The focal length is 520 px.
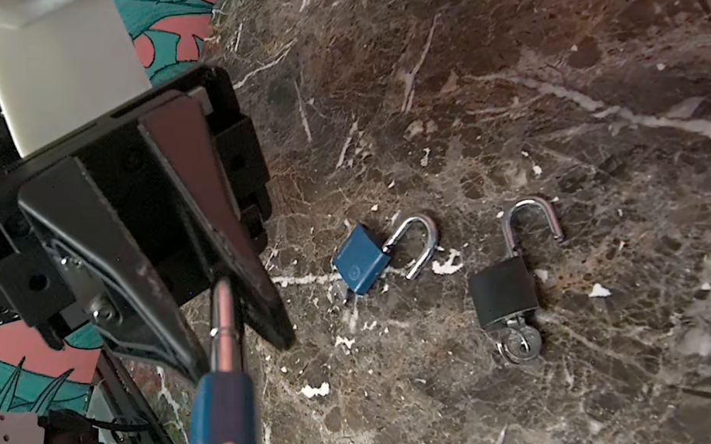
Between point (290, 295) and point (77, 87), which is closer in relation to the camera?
point (77, 87)

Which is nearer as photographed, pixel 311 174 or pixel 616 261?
pixel 616 261

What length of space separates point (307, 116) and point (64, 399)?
598 millimetres

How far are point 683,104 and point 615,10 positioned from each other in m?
0.064

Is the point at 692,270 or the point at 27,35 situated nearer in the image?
the point at 27,35

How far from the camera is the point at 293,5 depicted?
23.00 inches

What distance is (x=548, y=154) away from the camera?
318 mm

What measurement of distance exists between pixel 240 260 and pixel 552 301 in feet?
0.694

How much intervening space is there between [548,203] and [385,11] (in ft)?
0.748

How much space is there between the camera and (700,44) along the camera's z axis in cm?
28.1

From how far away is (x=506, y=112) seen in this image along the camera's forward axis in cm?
34.5

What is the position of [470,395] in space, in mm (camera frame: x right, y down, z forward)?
(57, 89, 310)

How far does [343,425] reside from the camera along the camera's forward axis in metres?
0.368

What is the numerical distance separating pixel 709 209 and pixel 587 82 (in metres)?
0.086

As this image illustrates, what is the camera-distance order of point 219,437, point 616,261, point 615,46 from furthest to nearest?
point 615,46 → point 616,261 → point 219,437

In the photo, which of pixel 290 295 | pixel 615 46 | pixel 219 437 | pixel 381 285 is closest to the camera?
pixel 219 437

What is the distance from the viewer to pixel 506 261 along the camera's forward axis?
30.5cm

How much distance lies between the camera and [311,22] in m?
0.545

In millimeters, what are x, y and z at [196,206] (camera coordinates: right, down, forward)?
(-42, -4, 133)

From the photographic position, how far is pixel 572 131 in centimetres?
31.2

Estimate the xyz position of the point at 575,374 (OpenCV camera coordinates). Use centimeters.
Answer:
(9.6, 6.7, 27.8)

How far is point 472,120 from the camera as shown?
0.361m

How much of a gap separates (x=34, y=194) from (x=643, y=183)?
263mm
